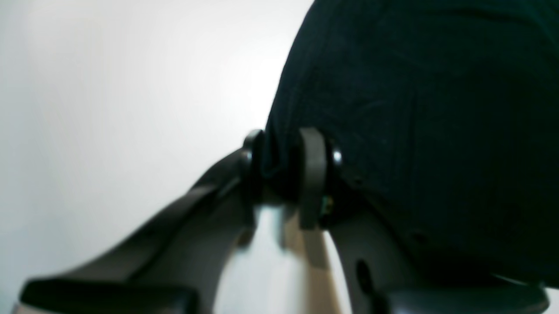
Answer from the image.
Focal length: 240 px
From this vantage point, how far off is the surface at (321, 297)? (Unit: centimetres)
The camera is 10.9cm from the surface at (321, 297).
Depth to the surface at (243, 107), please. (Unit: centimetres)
It's 12.9cm away.
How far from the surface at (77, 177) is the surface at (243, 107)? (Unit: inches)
Somewhere around 3.6in.
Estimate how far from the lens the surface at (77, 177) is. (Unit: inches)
I'd say 4.6in.
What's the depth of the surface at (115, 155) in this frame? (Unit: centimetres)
Depth: 12.0cm.
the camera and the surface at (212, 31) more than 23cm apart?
No.
